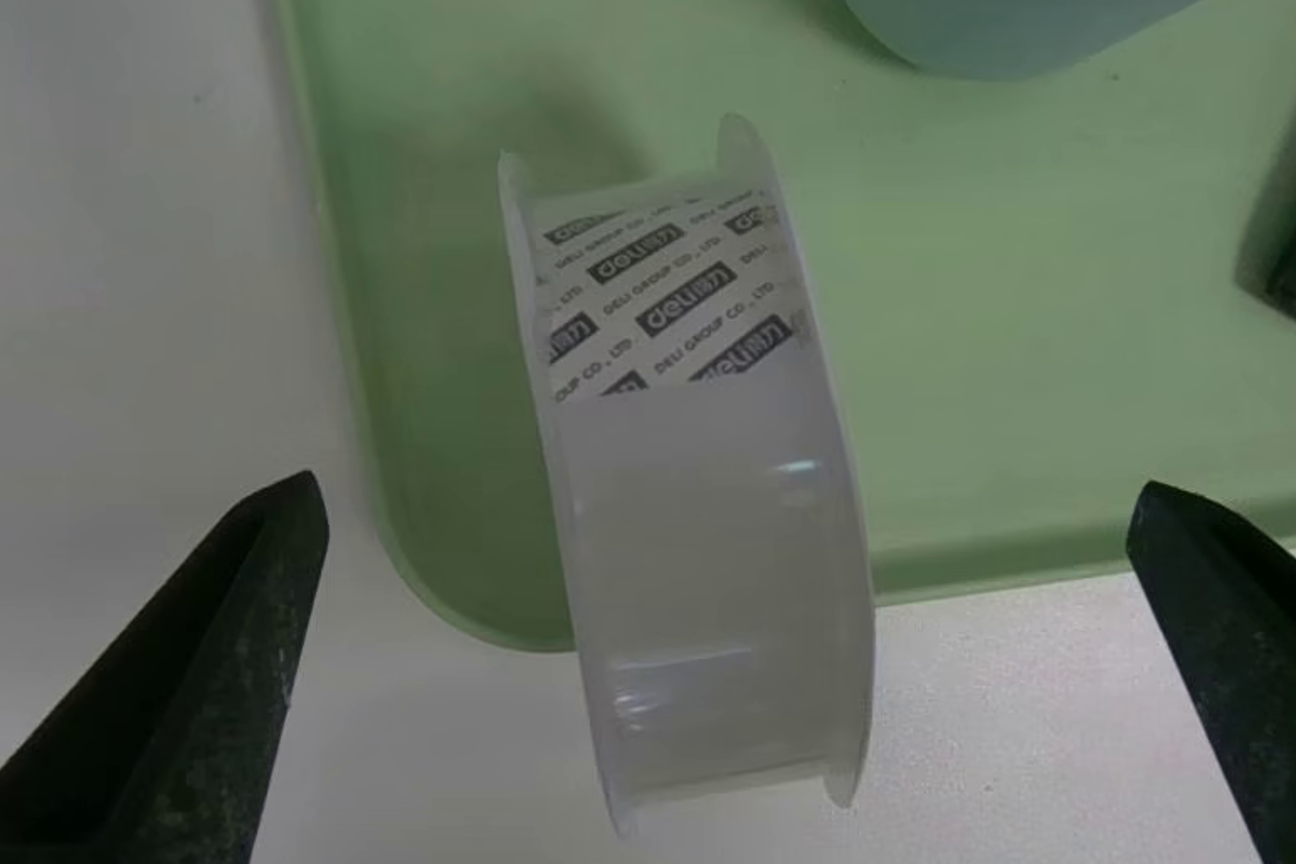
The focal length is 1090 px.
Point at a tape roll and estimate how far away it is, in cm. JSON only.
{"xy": [691, 439], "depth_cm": 12.7}
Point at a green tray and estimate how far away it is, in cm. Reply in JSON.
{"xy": [1043, 216], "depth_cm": 21.7}
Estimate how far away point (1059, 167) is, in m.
0.216
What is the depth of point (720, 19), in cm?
21.0
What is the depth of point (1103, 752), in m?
0.243
